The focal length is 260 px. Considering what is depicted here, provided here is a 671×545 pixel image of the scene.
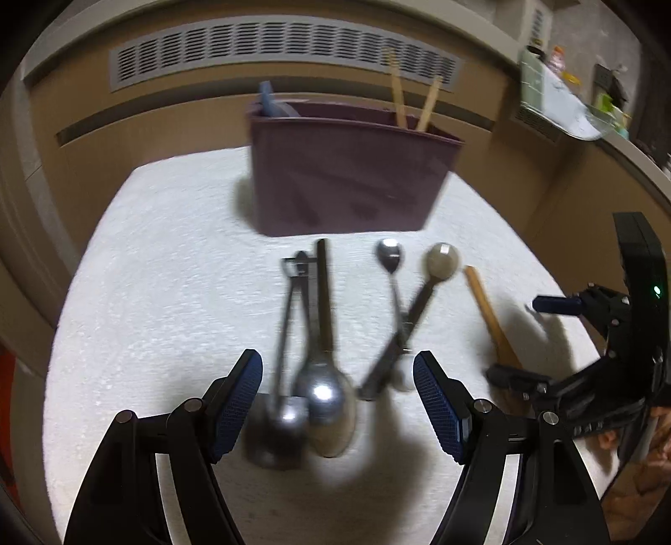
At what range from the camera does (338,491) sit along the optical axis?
101 millimetres

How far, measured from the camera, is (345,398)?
0.131 metres

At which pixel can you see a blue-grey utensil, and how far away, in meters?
[269,103], 0.164 meters

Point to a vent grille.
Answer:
[285, 46]

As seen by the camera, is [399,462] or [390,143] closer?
[399,462]

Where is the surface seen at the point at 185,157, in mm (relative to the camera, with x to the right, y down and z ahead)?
(-237, -200, 322)

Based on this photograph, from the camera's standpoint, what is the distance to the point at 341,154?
0.567ft

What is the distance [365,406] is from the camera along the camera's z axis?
13.6 centimetres

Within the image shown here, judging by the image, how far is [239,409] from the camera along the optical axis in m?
0.082

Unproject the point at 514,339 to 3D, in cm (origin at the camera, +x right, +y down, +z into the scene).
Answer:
(15.5, 4.9, 18.2)

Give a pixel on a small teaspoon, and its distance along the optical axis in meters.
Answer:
(390,256), 0.223 meters

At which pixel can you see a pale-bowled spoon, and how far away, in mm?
[443, 262], 214 mm

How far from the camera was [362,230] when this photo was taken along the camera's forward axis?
24.0 centimetres

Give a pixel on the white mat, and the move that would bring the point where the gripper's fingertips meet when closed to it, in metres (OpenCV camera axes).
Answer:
(168,294), offset (-0.125, -0.027, 0.034)

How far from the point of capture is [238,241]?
21.0 cm

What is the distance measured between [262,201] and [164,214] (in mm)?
130

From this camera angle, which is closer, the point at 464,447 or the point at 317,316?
the point at 464,447

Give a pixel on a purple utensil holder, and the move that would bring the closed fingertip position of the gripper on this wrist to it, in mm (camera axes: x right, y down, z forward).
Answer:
(348, 176), offset (10, -118, 60)

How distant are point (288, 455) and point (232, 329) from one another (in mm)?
86

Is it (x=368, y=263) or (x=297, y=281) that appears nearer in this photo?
(x=297, y=281)

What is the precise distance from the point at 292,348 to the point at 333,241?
108mm

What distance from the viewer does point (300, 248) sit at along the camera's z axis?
21.4cm

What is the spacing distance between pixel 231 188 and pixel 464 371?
0.293 metres
